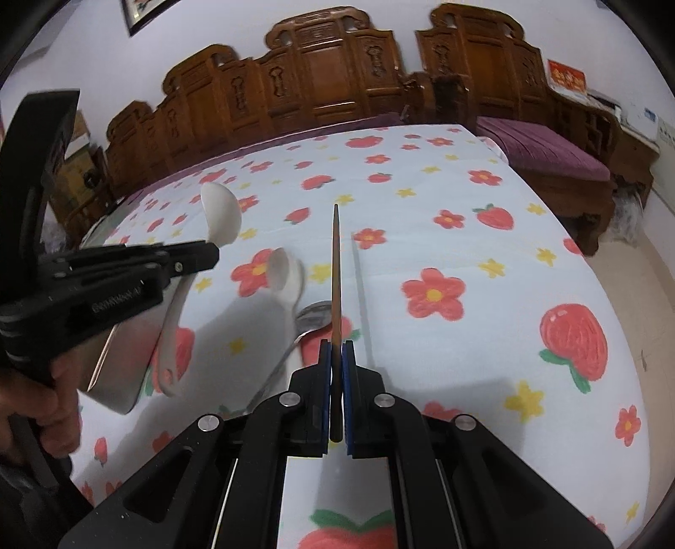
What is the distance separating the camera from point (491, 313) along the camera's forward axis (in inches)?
7.20

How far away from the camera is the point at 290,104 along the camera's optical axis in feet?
3.391

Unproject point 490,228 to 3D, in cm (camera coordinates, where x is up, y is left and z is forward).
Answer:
(6.2, -17.1, 24.6)

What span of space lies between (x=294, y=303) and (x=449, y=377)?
14.5 cm

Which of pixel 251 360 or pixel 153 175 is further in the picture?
pixel 153 175

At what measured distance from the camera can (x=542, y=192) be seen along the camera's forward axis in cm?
60.4

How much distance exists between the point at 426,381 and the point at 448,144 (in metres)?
0.458

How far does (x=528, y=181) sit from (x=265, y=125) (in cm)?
118.7

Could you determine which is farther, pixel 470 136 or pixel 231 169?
pixel 231 169

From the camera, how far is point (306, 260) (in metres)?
0.269

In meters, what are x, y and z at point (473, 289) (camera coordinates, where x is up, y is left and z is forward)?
(-0.003, -0.119, 0.203)

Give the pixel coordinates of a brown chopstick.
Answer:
(335, 270)

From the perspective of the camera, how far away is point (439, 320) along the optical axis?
0.191m

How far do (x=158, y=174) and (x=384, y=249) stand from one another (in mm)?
1757

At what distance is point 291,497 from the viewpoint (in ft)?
0.408

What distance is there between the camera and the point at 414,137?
0.470 m

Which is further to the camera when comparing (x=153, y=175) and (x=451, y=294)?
(x=153, y=175)

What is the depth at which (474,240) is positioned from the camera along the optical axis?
0.240 m
